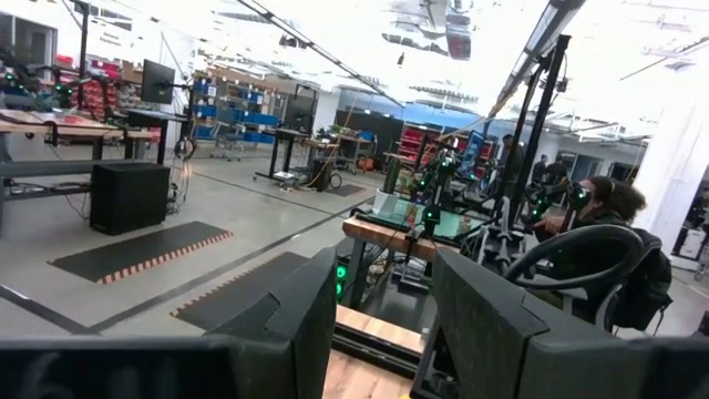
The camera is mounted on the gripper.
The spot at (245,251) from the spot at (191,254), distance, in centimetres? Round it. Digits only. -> 48
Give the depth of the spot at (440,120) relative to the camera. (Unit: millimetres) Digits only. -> 5689
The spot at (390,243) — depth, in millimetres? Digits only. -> 1795
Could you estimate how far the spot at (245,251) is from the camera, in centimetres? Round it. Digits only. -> 336
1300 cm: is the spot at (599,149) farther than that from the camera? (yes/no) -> No.
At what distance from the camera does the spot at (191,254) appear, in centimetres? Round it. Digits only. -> 306
